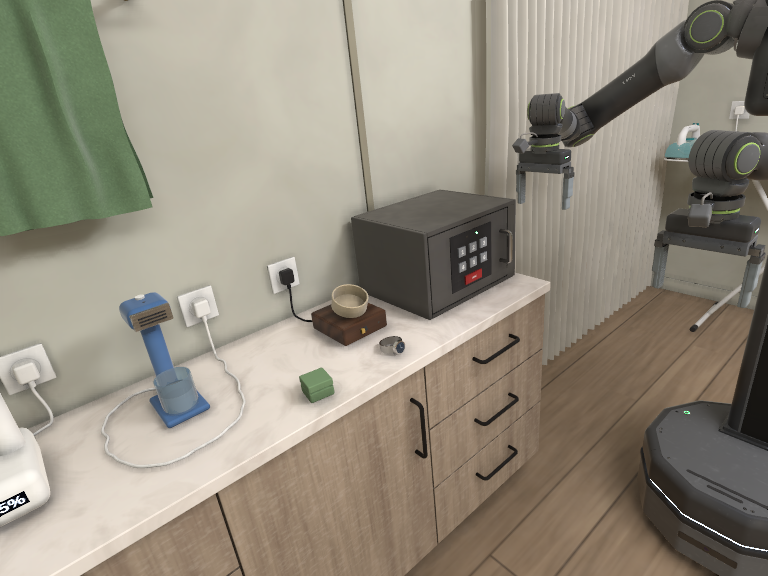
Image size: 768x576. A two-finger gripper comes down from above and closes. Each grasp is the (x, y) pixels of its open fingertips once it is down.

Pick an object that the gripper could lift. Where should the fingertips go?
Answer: [[298, 388], [337, 392]]

